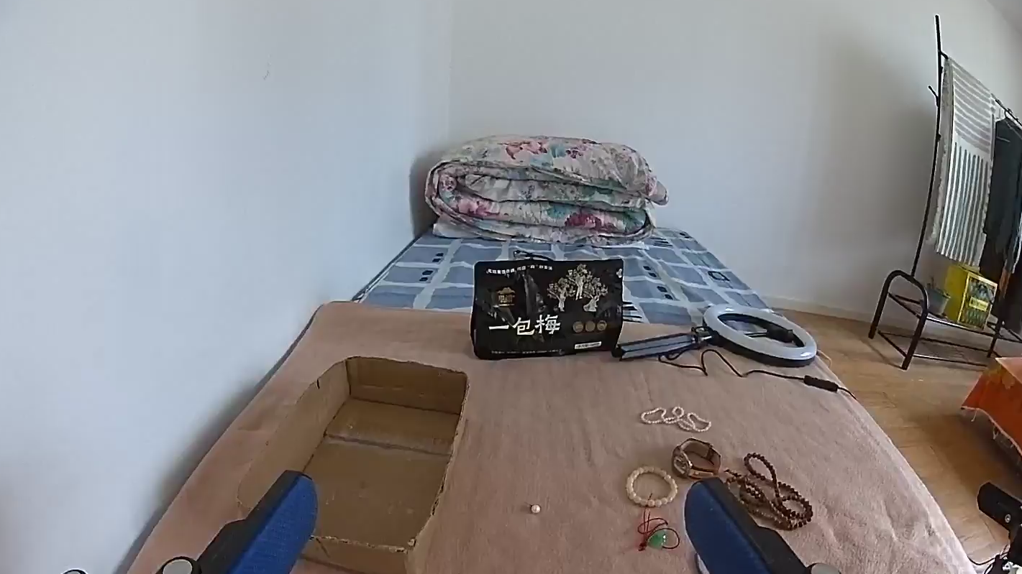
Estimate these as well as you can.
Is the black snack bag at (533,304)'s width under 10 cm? no
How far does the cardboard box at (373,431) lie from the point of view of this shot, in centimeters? approx. 50.1 cm
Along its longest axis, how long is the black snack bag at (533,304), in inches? approx. 9.4 in
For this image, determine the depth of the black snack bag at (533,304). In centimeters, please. approx. 66.2 cm
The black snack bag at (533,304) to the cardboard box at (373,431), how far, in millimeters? approx. 303 mm
